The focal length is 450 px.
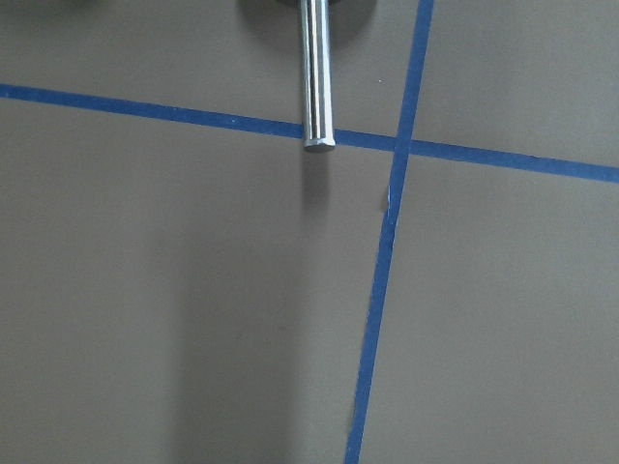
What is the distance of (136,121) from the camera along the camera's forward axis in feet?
1.047

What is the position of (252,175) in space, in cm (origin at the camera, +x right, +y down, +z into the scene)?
(-4.1, -3.9, 31.5)

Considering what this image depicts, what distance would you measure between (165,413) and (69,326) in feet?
0.315

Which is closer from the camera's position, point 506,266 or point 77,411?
point 506,266

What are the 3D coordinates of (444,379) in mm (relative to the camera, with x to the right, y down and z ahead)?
(93, 104, 311)

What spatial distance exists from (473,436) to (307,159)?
0.225 m

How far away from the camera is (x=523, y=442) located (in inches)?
12.16

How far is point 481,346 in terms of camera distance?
0.308m

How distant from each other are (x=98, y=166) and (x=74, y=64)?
0.075m

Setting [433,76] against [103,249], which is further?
[103,249]

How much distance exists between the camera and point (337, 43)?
12.07 inches

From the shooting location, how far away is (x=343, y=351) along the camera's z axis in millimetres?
315

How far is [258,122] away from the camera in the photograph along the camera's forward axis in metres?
0.312

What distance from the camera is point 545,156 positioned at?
11.82 inches

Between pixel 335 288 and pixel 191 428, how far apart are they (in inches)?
5.79

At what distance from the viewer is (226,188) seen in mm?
316

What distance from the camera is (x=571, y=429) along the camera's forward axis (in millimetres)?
306

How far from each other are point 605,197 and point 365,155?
6.43 inches

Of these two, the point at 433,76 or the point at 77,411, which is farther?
the point at 77,411

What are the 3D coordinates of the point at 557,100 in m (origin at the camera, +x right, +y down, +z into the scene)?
(0.165, -0.087, 0.298)

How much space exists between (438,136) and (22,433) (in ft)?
1.232
